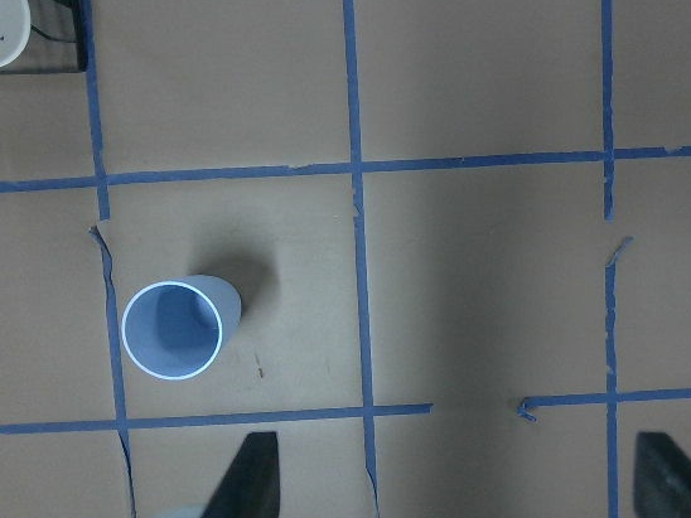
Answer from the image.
Q1. Robot, is the cup seen at 178,323 under 30 in from your finger tips?
A1. Yes.

